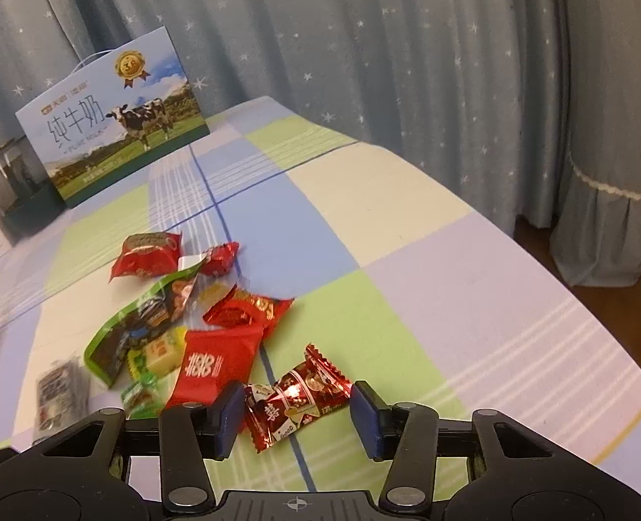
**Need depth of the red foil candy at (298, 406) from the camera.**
6.5 inches

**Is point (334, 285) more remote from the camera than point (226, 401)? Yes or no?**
yes

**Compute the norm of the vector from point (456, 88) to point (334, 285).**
36.8 inches

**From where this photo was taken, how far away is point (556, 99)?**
37.3 inches

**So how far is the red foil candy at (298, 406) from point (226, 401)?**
2.7 inches

